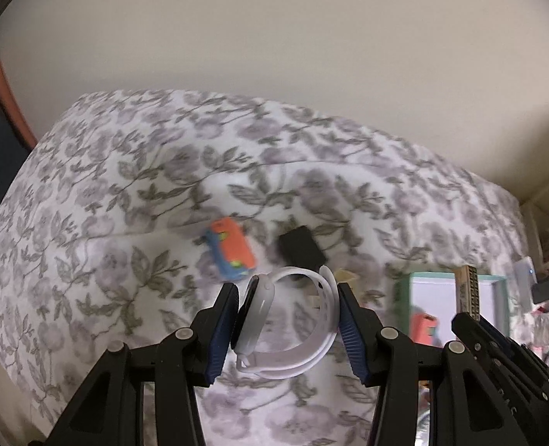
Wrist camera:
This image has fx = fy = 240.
Give me the range from the camera to the white smartwatch @ (285, 326). (in m) 0.246 m
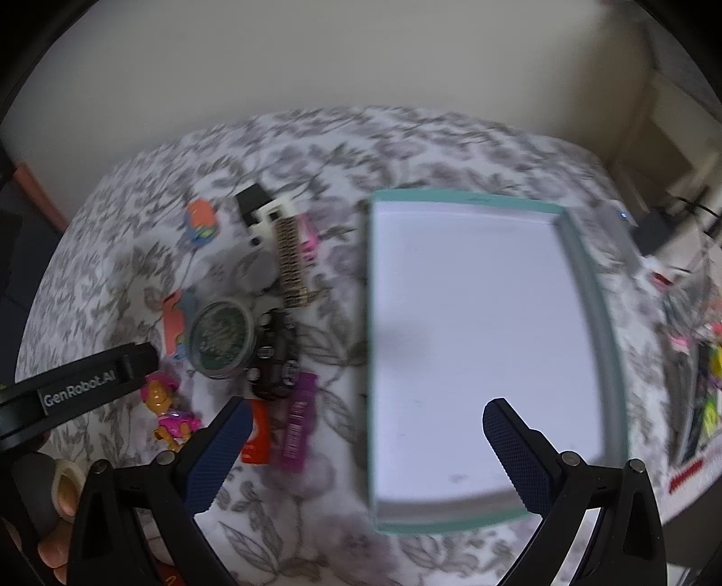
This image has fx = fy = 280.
Give me the range from the camera to the purple stick @ (298, 419). (in m) 0.195 m
